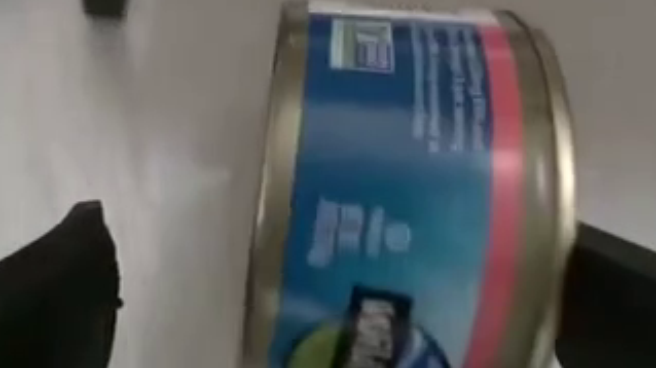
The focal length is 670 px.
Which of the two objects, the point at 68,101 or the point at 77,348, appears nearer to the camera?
the point at 77,348

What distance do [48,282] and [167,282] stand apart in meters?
0.09

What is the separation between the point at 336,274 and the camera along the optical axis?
9.4cm

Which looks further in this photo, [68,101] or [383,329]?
[68,101]

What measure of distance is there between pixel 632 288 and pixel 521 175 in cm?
2.0

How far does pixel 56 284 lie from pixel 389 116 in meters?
0.05

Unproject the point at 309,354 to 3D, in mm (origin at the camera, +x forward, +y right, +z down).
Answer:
(100, -3, 25)

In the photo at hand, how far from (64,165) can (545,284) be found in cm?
12.2

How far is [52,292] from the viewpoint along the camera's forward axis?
0.08m

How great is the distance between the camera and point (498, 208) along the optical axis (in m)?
0.09

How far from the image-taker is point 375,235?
0.306ft

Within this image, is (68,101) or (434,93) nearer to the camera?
(434,93)

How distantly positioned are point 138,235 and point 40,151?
3.4cm

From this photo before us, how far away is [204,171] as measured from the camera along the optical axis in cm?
17.4

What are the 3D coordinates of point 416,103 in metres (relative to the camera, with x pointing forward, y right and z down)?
(0.096, 0.012, -0.012)

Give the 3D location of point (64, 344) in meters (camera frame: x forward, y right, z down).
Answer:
(0.081, -0.032, 0.020)

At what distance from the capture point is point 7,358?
6.7cm

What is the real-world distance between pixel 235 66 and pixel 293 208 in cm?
9.8

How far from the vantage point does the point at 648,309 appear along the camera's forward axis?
0.266ft

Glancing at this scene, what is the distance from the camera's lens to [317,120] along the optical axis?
0.309ft

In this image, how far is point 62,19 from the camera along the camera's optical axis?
0.573 feet
